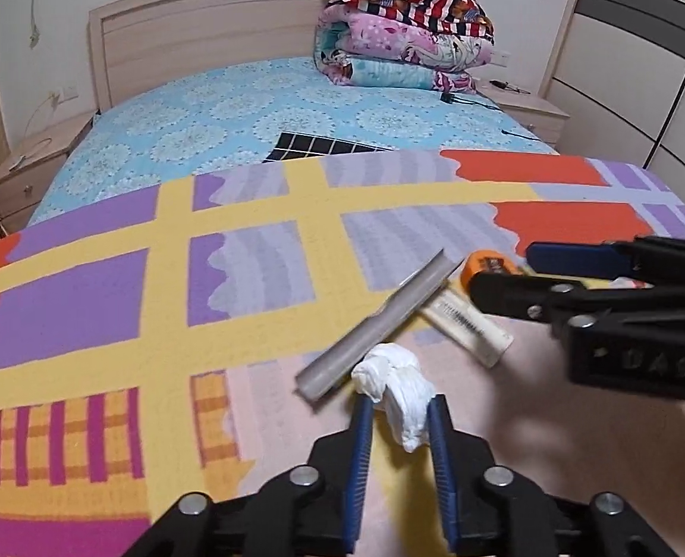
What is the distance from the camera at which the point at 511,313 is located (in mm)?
127

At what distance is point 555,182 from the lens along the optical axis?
0.884ft

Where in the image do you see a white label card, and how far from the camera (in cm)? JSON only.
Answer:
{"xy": [468, 326], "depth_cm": 16.2}

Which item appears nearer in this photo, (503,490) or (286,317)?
(503,490)

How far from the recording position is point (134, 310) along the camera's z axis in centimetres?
16.2

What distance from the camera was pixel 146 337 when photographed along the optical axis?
15.3 cm

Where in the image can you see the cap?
(485, 263)

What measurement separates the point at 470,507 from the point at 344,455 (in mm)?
34

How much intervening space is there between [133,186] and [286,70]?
3.042 ft

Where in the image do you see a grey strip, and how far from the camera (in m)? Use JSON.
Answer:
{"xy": [384, 319], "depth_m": 0.151}

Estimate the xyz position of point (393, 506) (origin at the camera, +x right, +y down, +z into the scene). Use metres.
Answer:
(0.016, 0.080, 0.110)

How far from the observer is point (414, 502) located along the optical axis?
111mm

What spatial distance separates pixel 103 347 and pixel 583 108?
7.421ft

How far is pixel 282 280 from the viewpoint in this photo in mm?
178

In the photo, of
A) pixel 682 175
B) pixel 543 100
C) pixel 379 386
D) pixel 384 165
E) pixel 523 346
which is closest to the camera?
pixel 379 386

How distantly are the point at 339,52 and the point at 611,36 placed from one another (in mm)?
1457

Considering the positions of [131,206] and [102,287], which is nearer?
[102,287]

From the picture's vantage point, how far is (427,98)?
3.899ft

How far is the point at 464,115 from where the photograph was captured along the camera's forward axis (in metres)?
1.117

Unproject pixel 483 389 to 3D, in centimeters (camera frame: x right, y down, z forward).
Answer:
(6.0, 4.7, 14.2)

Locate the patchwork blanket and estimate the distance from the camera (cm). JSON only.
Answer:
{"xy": [247, 278], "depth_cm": 17.8}

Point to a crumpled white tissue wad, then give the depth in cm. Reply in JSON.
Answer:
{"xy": [407, 385], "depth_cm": 11.8}
